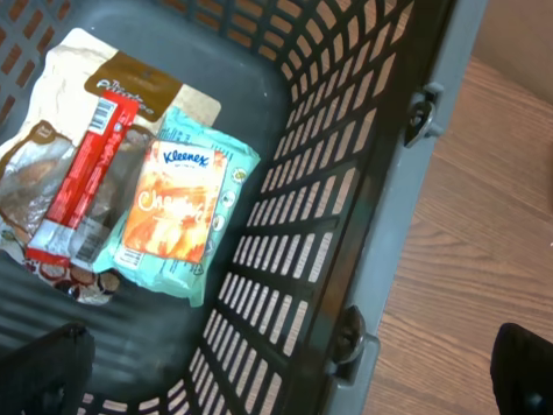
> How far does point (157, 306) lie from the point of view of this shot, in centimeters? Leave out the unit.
36.3
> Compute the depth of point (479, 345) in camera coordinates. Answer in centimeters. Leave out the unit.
47.2
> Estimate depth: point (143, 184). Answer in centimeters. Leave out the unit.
24.6
